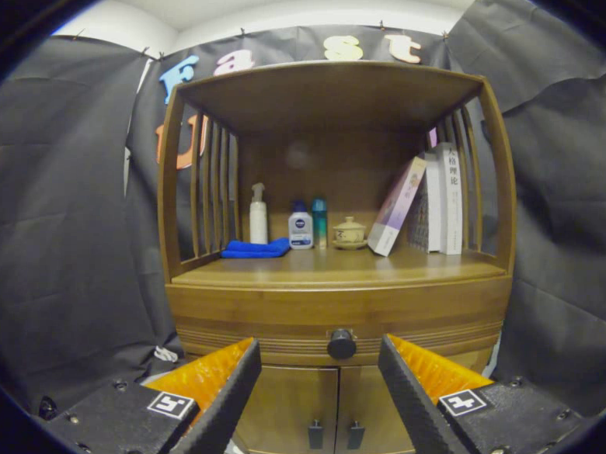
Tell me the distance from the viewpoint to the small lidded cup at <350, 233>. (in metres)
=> around 0.576m
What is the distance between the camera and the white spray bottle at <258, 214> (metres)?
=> around 0.632m
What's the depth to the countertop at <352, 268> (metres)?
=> around 0.398m
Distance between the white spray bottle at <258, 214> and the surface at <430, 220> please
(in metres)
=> around 0.411m
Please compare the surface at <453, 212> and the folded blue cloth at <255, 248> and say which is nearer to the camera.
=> the surface at <453, 212>
